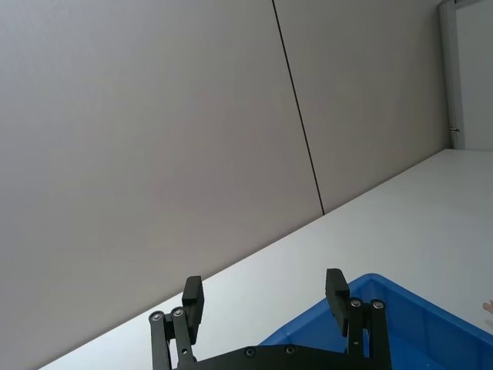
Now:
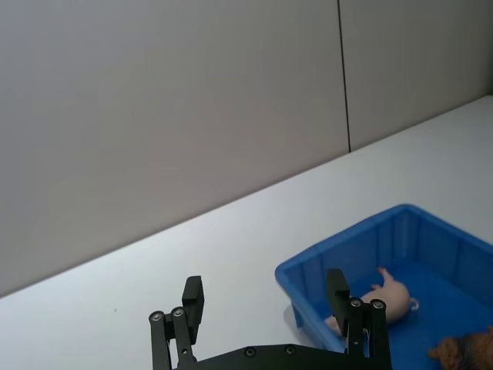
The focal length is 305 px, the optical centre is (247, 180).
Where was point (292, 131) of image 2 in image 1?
[263, 202]
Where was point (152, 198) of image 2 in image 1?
[125, 284]
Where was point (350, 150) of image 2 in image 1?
[323, 212]
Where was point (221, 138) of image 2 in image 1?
[193, 216]
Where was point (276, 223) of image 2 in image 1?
[252, 300]
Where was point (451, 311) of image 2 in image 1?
out of view
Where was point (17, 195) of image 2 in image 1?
out of view
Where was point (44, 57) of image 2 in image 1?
[14, 159]
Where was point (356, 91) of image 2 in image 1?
[319, 158]
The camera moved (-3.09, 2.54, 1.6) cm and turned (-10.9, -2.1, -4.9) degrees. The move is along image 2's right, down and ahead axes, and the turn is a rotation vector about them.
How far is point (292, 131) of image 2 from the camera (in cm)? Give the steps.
Match in image 1: (263, 202)
Lens distortion: small
Corrected for the turn = (263, 202) rotated by (10.9, 2.1, 4.9) degrees = (275, 146)
Disparity in x = 275 - 292 = -17 px
Pixels from centre = 275 - 247 = 28 px
Depth = (focal length * move right - pixels from centre * move ahead) / disparity = (305 * (-3.09) - 28 * 1.6) / (-17) = (-942.45 - 44.8) / (-17) = -987.25 / (-17) = 58.1 cm
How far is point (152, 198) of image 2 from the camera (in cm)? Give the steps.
Match in image 1: (125, 284)
Lens distortion: small
Corrected for the turn = (125, 284) rotated by (10.9, 2.1, 4.9) degrees = (137, 212)
Disparity in x = 137 - 152 = -15 px
Pixels from centre = 137 - 247 = -110 px
Depth = (focal length * move right - pixels from centre * move ahead) / disparity = (305 * (-3.09) - (-110) * 1.6) / (-15) = (-942.45 - (-176)) / (-15) = -766.45 / (-15) = 51.1 cm
